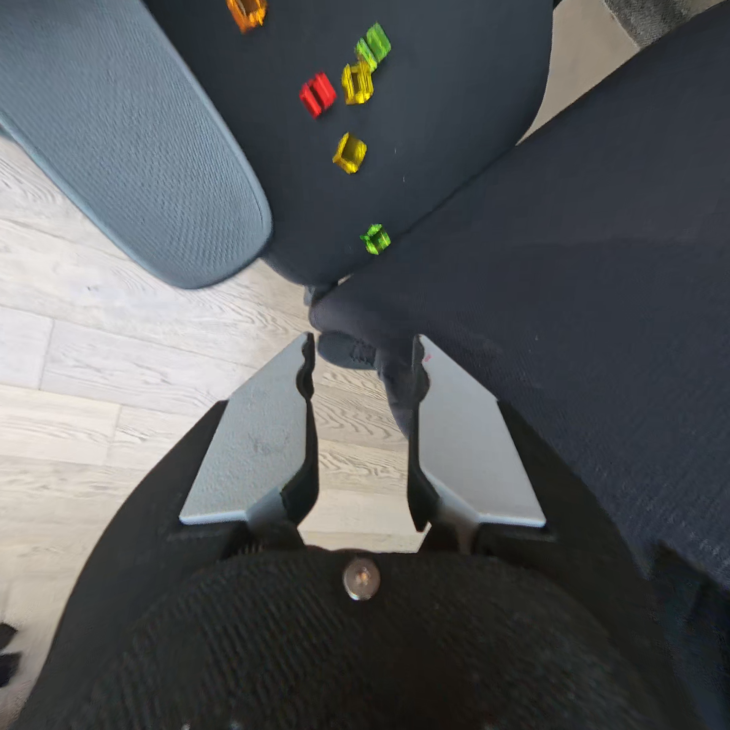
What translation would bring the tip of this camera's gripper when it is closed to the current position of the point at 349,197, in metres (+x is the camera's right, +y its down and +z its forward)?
(-0.018, -0.189, 0.222)

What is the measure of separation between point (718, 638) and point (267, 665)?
151mm

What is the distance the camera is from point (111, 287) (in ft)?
2.196

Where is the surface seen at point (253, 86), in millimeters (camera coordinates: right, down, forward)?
(-111, -275, 302)

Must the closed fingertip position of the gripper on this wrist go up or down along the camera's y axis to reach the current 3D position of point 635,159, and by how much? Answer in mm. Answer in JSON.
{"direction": "up", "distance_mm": 108}

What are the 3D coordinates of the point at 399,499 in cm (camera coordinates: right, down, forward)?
(12.5, 49.4, 112.6)

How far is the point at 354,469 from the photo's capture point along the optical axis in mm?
1021

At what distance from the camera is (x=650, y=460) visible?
0.346 ft

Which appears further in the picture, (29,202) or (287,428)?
(29,202)

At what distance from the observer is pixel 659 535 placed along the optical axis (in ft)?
0.316

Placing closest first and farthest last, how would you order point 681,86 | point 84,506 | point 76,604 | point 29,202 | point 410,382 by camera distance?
1. point 76,604
2. point 410,382
3. point 681,86
4. point 29,202
5. point 84,506

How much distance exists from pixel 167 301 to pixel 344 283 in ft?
2.017

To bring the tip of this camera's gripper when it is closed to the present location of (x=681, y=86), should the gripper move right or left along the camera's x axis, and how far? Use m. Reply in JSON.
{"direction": "right", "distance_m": 0.226}

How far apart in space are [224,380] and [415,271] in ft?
2.318

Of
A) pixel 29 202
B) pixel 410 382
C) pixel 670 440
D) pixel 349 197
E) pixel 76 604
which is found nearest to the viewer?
pixel 76 604

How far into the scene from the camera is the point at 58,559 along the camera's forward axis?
769 mm

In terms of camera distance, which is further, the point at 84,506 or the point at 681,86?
the point at 84,506

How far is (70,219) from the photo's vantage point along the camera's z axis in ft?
2.030

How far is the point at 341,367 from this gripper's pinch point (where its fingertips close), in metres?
0.760

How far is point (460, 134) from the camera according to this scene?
0.404 metres

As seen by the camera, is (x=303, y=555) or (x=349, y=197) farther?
(x=349, y=197)

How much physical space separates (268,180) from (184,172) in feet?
0.556

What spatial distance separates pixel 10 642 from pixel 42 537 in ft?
1.012

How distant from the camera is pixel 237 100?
30.0 centimetres

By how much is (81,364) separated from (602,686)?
0.928 m

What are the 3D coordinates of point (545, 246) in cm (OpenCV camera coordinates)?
(10.1, -6.6, 17.2)

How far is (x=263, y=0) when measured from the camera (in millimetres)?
275
